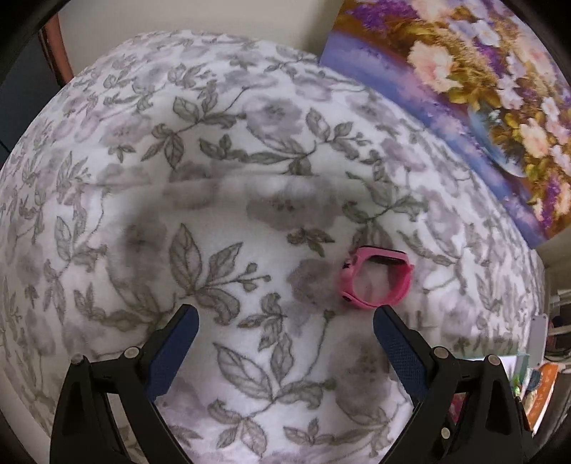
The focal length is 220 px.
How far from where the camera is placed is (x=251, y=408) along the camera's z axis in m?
0.127

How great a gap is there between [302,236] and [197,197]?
0.086 m

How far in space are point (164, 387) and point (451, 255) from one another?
0.268 m

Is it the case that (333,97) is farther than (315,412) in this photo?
Yes

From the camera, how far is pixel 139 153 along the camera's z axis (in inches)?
6.47

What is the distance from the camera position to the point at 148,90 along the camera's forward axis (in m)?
0.189

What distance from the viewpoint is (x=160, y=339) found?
0.244 ft

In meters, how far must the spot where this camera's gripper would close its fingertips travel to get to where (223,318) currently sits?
0.047

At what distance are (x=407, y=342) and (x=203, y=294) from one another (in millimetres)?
129

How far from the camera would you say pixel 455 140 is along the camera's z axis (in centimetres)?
23.4

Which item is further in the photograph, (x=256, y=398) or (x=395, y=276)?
(x=395, y=276)

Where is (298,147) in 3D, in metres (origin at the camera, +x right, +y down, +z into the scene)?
(0.014, -0.092, 0.191)

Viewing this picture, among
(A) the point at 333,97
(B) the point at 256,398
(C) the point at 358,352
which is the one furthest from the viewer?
(A) the point at 333,97

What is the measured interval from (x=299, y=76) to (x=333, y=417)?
37.6cm

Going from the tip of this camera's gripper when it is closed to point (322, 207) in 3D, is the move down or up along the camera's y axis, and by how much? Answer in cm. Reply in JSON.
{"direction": "up", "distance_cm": 6.6}

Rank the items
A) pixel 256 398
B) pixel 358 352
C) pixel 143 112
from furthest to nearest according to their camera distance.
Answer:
pixel 143 112 > pixel 358 352 > pixel 256 398

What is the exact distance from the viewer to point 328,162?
0.191 metres

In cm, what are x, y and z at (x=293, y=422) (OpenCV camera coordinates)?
(0.7, 13.6, 12.8)

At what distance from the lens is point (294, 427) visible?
12.6 cm

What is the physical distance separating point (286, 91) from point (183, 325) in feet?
0.841

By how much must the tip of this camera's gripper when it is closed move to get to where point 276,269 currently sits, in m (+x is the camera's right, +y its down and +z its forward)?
(-0.005, -0.017, 0.028)

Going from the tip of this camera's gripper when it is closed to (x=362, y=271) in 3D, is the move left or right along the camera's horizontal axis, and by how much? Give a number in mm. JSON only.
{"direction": "right", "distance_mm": 63}

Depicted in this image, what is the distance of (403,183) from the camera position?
0.659 ft

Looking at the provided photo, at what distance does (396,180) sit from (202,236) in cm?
19.3

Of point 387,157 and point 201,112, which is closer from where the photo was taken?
point 201,112

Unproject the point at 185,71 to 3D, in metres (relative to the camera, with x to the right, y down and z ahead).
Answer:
(-0.135, -0.238, 0.206)

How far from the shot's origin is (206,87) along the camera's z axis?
0.200 m
